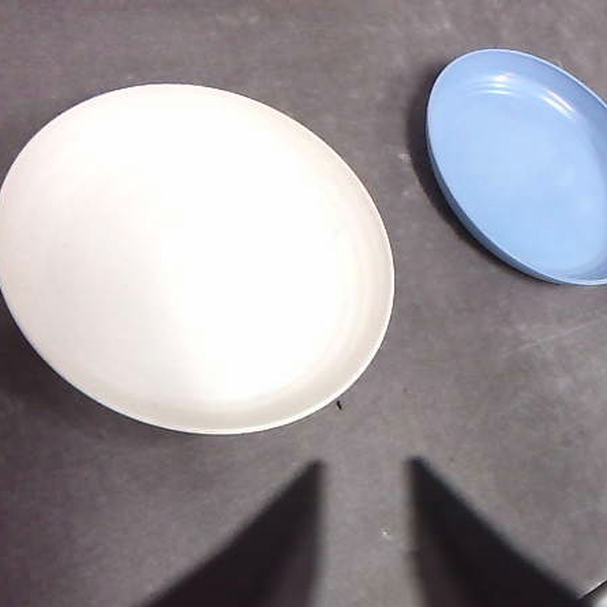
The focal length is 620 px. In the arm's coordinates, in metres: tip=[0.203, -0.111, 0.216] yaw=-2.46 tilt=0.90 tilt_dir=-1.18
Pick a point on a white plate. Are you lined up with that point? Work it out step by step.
White plate: pixel (194, 258)
Going straight down, the gripper lands at: (222, 583)
Error right in the image ≈ -0.035 m
Error up in the image ≈ 0.163 m
Image right, in the arm's axes = (cos(yaw), sin(yaw)) = (cos(-2.46), sin(-2.46)) = (-0.777, -0.630)
Image up, in the arm's axes = (-sin(yaw), cos(yaw)) = (0.630, -0.777)
Move = error right × image right + error up × image up = -0.035 × (-0.777, -0.630) + 0.163 × (0.630, -0.777) = (0.130, -0.105) m
Goal = tip + move = (0.203, -0.111) + (0.130, -0.105) = (0.333, -0.216) m
Length of the move = √(0.130² + (-0.105)²) = 0.167 m
Lined up (within 0.02 m)? 0.167 ≥ 0.02, so no
